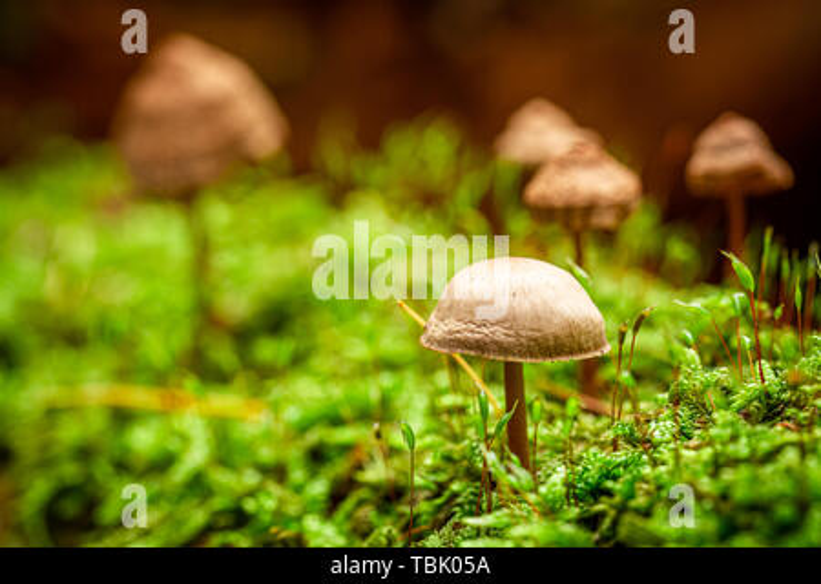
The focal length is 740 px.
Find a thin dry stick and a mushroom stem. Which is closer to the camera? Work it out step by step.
Thin dry stick: at (161, 400), depth ≈ 13.7 cm
Mushroom stem: at (519, 415), depth ≈ 7.9 cm
Compare the depths: 7.9 < 13.7
Answer: mushroom stem
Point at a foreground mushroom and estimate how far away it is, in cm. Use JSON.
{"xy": [517, 325], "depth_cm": 7.2}
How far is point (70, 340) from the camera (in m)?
0.17
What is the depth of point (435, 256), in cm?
14.3
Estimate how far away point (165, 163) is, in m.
0.14
